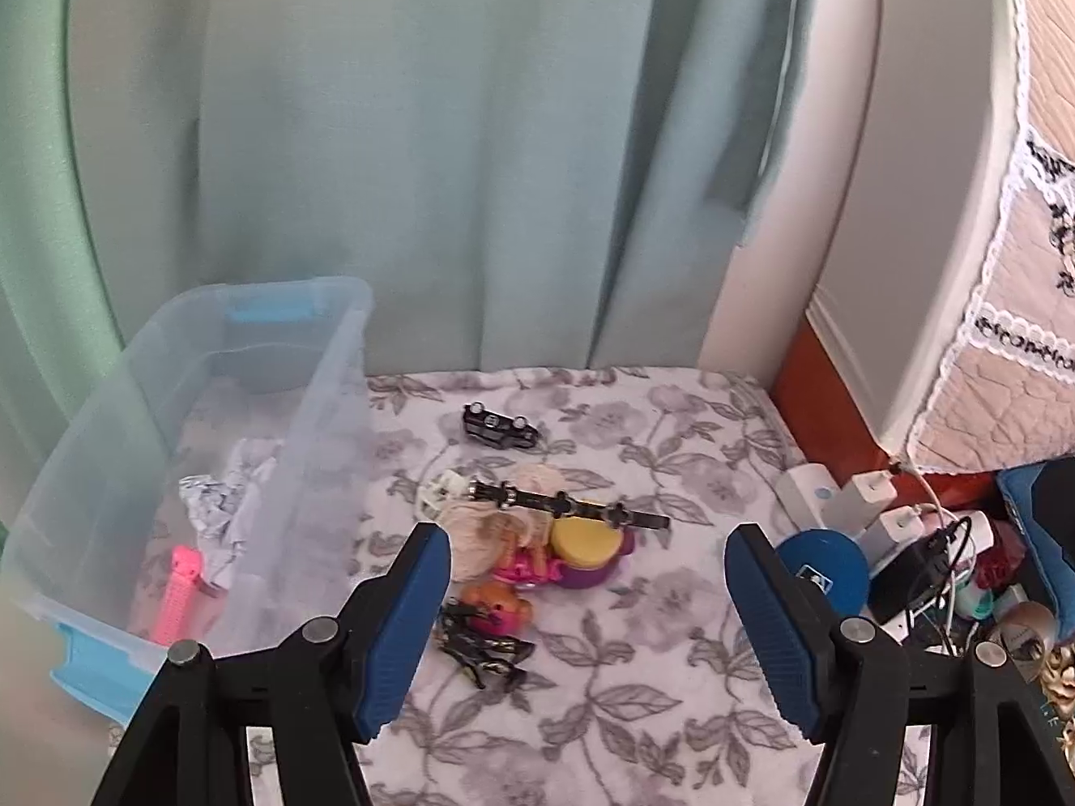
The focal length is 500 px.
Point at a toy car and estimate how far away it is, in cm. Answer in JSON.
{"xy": [503, 432], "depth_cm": 42.1}
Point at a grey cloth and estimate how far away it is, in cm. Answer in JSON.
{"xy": [494, 85], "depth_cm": 30.2}
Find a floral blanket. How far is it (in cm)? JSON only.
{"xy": [642, 769], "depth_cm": 24.5}
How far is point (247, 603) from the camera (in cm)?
15.3
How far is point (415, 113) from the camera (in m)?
0.306
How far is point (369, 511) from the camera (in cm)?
37.4
